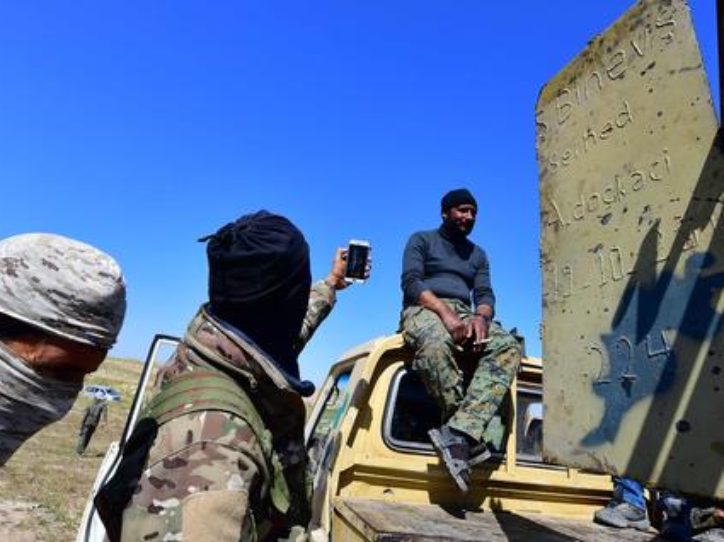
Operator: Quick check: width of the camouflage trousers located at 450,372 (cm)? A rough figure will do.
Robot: 41 cm
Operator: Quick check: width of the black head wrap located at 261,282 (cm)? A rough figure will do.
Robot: 22 cm
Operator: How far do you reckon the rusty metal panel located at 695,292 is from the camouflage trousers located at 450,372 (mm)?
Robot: 1650 mm
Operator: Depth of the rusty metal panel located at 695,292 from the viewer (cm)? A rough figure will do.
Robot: 148 cm
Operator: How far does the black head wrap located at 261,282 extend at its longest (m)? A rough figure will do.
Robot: 0.35 m
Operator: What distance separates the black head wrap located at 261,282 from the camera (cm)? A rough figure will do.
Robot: 158 cm
